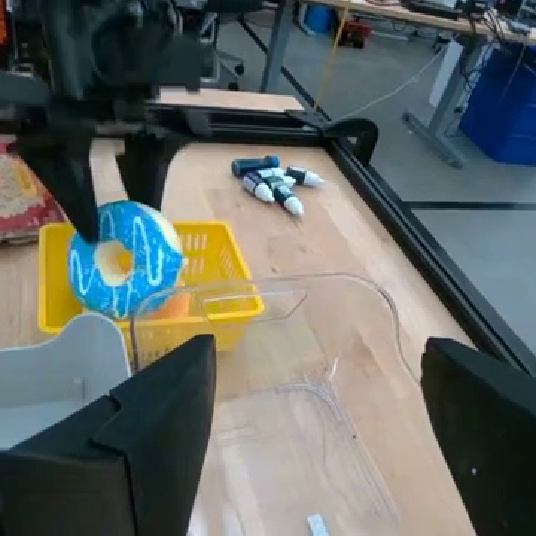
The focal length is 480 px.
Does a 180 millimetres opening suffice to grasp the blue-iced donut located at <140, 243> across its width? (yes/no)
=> Yes.
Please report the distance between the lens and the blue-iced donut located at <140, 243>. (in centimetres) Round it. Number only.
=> 32
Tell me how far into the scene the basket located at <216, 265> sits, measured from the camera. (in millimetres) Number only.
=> 422
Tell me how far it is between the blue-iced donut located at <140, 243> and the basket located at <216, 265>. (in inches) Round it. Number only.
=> 4
